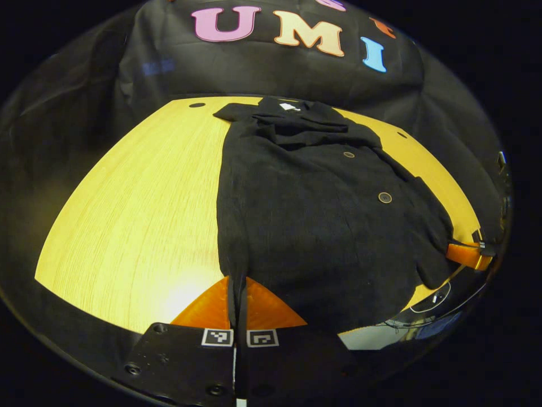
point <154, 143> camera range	0.274 meters
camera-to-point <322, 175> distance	0.236 meters
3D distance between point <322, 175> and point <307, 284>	0.160 meters
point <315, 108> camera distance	0.402 meters
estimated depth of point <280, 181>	0.216 meters
